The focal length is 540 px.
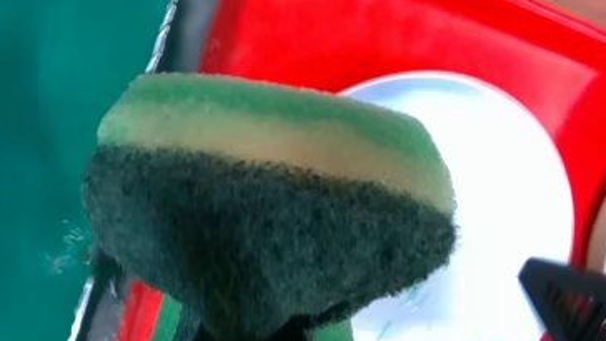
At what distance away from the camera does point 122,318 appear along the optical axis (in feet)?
0.724

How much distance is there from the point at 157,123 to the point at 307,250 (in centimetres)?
2.8

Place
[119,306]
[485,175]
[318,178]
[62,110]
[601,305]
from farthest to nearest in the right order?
[485,175], [601,305], [119,306], [62,110], [318,178]

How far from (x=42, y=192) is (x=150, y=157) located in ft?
0.488

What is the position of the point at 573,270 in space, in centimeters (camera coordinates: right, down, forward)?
(12.5, 4.6, 26.4)

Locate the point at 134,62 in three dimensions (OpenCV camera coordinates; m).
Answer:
(-0.064, -0.041, 0.198)

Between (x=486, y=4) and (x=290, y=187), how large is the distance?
19.9 centimetres

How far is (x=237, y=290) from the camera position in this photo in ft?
0.258

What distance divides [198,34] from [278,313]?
0.458ft

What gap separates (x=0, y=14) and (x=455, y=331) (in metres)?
0.259

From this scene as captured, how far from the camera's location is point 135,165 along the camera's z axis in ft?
0.239

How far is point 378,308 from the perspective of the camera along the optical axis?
0.271 metres

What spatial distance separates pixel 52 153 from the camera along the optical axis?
0.196 m

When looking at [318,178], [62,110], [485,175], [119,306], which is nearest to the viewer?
[318,178]

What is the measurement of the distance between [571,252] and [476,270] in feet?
0.203

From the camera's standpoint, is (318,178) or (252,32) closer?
(318,178)

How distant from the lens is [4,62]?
18.2 centimetres

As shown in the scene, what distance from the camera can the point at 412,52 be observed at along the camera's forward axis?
9.51 inches

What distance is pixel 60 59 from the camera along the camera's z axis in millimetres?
189

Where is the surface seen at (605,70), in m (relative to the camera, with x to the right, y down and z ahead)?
(0.150, -0.050, 0.282)

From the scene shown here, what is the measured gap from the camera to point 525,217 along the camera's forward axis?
0.934 feet

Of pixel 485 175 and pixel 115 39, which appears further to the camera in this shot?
pixel 485 175
